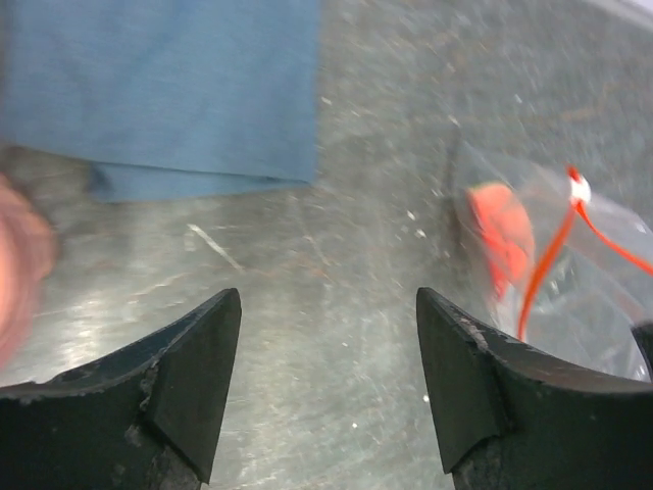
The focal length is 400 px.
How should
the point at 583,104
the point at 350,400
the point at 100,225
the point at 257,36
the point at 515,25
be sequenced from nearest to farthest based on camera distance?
the point at 100,225
the point at 257,36
the point at 350,400
the point at 515,25
the point at 583,104

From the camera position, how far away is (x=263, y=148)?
15.04 inches

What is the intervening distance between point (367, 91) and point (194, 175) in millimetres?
207

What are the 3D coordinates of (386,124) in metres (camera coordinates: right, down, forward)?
(0.059, -0.134, 0.443)

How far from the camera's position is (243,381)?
0.400 metres

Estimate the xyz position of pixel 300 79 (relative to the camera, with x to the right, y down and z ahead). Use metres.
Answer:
(-0.032, -0.164, 0.393)

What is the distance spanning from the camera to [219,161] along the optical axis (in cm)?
36.4

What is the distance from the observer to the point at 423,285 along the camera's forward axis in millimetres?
475

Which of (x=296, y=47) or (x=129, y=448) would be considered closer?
(x=129, y=448)

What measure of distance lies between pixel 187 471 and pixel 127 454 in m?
0.033

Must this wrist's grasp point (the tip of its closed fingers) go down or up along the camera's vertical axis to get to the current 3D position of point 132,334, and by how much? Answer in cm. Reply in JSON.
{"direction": "down", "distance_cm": 6.3}

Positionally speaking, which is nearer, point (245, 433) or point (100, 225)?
point (100, 225)

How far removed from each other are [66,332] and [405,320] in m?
0.340

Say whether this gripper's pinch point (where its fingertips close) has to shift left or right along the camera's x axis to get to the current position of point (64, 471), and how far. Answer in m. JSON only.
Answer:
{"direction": "left", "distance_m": 0.036}

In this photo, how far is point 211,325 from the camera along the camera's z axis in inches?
4.44

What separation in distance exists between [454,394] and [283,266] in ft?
1.038

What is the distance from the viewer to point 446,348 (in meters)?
0.110

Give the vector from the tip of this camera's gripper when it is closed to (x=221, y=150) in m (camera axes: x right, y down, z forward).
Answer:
(-0.100, -0.105, 0.216)

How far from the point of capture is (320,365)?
0.431 metres

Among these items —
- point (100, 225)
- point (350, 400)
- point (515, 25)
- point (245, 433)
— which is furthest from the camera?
point (515, 25)

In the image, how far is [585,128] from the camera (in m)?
0.562

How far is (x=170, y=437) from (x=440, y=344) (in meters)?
0.074

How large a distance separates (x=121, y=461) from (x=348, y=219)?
1.232 ft

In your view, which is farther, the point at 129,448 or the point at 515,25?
the point at 515,25

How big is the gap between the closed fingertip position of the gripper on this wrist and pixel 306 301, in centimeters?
27.6

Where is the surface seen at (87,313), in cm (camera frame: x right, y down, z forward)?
(-21.5, 6.1, 34.5)

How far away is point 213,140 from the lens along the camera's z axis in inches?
14.29
